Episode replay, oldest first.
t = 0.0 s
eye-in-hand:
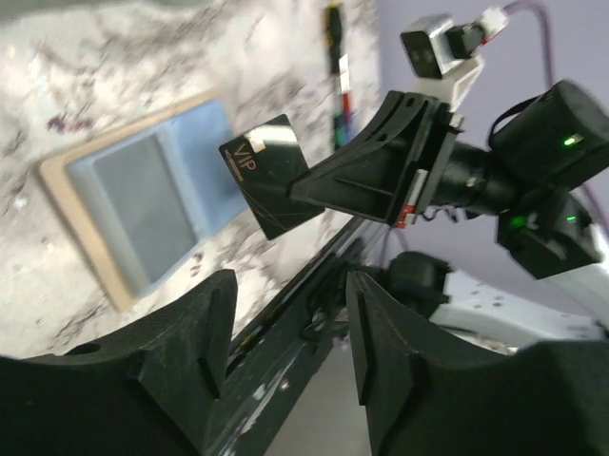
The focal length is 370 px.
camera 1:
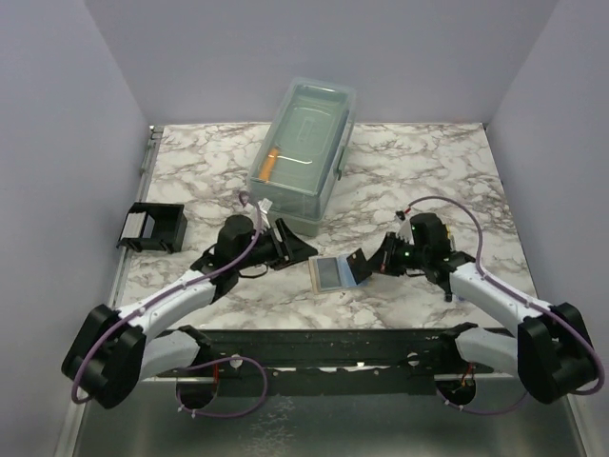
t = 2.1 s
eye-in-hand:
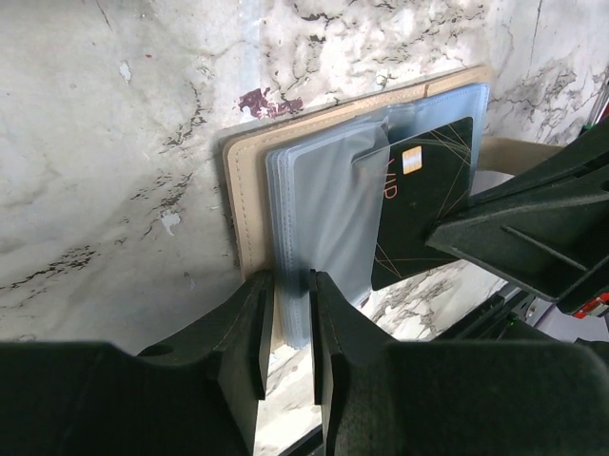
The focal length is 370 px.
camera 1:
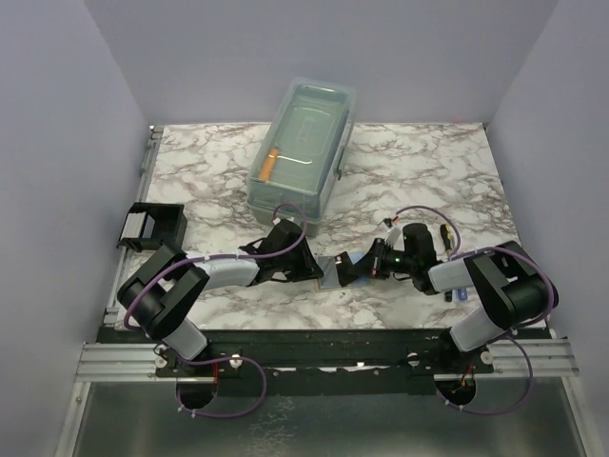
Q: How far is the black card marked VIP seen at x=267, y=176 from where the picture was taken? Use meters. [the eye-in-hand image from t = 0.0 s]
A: About 0.278 m.
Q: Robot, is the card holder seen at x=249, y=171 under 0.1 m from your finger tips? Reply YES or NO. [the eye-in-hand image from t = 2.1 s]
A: YES.
